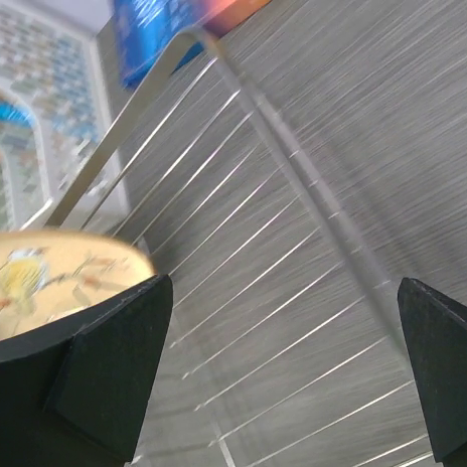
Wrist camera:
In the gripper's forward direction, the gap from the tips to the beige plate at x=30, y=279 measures 3.8 in.
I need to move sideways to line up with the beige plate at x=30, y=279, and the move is 8.2 in left.
